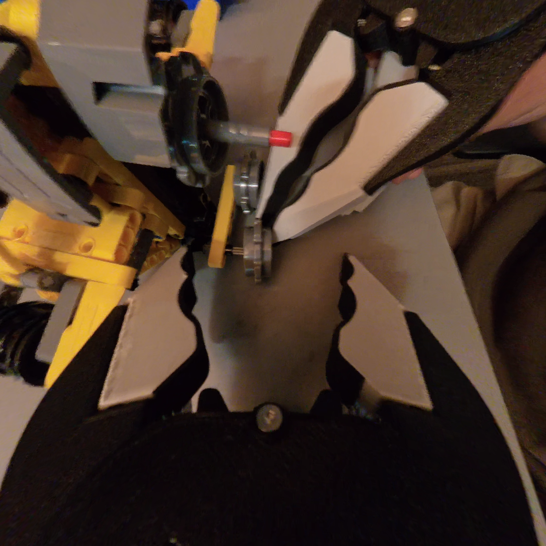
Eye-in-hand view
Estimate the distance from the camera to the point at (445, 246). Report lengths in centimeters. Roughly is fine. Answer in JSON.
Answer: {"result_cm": 15}
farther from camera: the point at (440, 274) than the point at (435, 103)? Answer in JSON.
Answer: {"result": true}
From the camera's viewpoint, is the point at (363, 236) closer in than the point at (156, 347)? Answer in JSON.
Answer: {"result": false}
